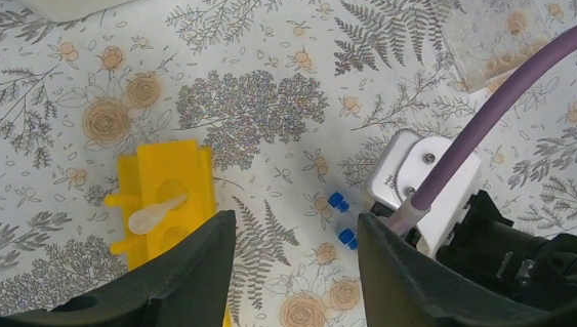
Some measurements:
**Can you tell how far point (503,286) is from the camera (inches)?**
Close to 9.3 inches.

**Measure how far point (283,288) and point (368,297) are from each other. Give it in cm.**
Around 27.1 centimetres.

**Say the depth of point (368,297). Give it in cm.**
I'd estimate 12.3 centimetres.

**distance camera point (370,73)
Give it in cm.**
Roughly 40.1 centimetres from the viewpoint.

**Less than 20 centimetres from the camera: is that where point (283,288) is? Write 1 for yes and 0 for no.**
0

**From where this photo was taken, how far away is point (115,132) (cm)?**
38.1 centimetres or so.

